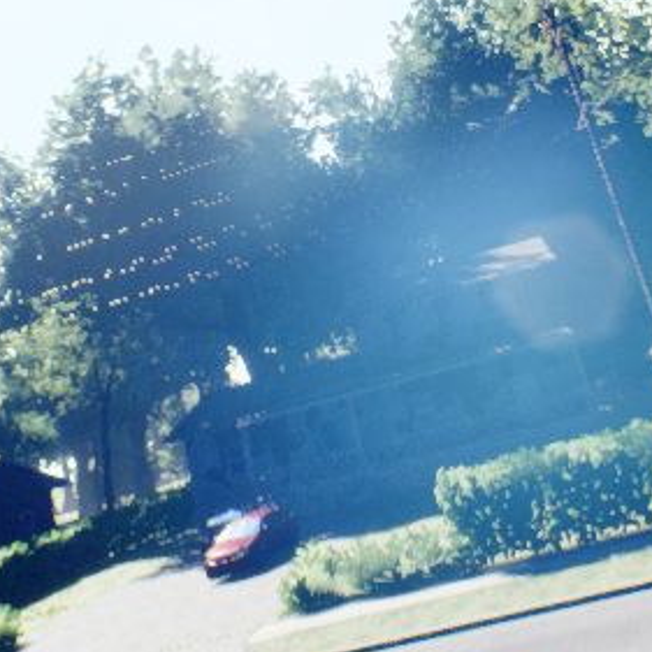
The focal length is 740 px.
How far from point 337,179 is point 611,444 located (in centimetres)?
3664

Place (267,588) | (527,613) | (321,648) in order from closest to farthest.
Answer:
(527,613) < (321,648) < (267,588)

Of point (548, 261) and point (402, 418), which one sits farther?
point (402, 418)

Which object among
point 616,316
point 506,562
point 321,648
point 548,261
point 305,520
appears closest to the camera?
point 321,648

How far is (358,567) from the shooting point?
765 inches

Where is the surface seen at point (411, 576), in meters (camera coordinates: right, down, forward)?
(2.12, 5.64, 19.00)

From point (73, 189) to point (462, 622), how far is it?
48969 millimetres

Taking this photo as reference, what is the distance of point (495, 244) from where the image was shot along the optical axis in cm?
6616

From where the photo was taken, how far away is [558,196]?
5409 centimetres

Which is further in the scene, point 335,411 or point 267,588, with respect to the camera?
point 335,411

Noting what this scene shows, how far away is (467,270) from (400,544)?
22.5 metres

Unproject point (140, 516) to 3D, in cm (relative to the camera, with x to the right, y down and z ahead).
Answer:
(-1103, 1088, 4969)

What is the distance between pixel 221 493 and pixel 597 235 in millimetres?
30960

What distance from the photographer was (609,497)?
18001 mm

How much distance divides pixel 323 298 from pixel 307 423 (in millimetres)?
18476

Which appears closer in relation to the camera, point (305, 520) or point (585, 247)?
point (305, 520)

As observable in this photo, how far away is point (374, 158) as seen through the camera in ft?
217

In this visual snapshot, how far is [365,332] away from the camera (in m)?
39.1

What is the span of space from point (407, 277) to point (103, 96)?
1226 inches

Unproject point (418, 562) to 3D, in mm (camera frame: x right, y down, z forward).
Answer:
(2268, 5302, 18834)

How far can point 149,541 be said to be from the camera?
49320 mm

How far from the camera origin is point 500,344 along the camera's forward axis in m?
33.9

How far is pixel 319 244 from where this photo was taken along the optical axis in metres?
52.5
